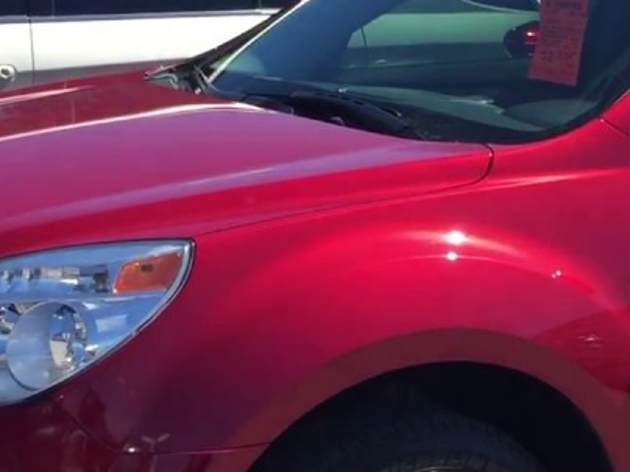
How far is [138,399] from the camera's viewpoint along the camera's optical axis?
3.31 meters

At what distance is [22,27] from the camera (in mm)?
6646

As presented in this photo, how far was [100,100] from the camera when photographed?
14.7ft

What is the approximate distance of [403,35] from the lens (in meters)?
4.68

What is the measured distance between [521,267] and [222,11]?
358 cm

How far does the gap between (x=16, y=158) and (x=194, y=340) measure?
698 millimetres

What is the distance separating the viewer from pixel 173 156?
3808 mm

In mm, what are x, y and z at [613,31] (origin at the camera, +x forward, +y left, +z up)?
(4213, -638, 441)

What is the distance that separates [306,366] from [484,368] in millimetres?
437

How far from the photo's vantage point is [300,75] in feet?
15.2

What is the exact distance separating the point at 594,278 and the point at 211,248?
2.54 feet

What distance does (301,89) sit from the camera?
4497 millimetres

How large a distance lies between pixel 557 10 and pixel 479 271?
98 centimetres

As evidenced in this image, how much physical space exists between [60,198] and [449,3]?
144 cm

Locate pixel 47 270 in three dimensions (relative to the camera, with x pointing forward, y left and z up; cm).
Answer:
(341, 44, -6)

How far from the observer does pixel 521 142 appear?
390cm

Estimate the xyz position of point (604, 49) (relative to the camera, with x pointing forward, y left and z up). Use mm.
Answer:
(4171, -612, 400)

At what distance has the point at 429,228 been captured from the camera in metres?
3.63

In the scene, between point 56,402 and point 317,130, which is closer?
point 56,402
